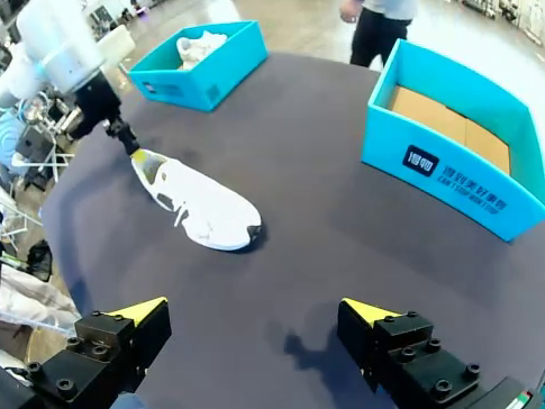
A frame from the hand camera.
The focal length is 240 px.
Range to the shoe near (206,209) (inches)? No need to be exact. about 14 inches
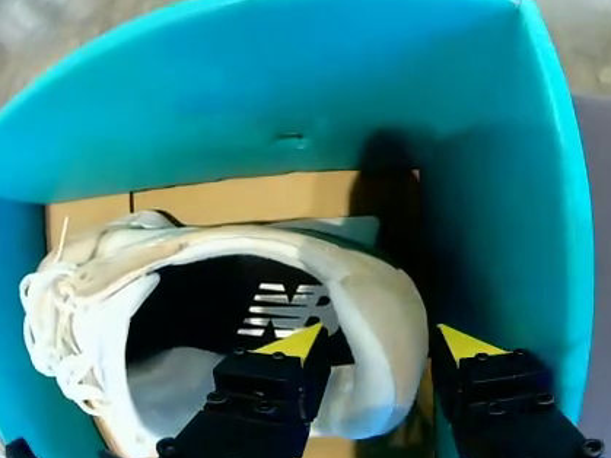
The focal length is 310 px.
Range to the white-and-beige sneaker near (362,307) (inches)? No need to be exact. about 3 inches
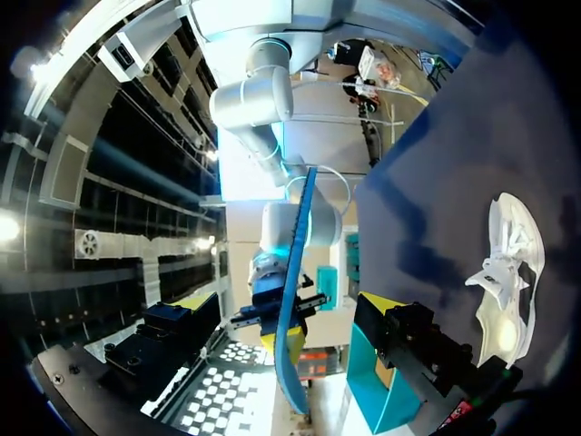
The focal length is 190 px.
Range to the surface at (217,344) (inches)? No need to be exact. about 230 inches
